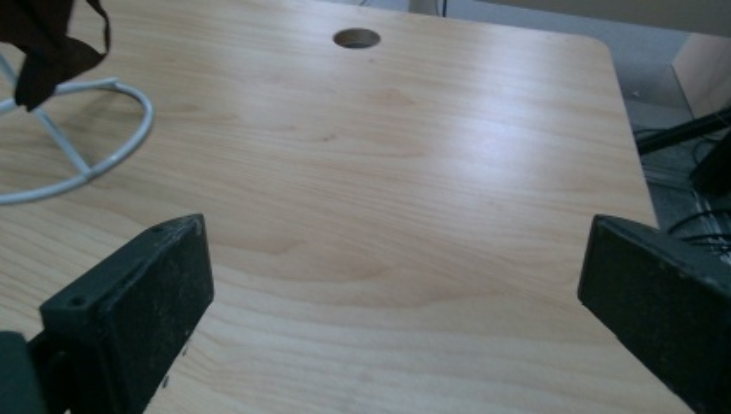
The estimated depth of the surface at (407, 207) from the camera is 9.1 inches.
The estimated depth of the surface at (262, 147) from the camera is 10.5 inches.
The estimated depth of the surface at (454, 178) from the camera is 9.7 inches.
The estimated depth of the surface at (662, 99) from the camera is 57.3 inches.
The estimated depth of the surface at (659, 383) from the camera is 6.4 inches.
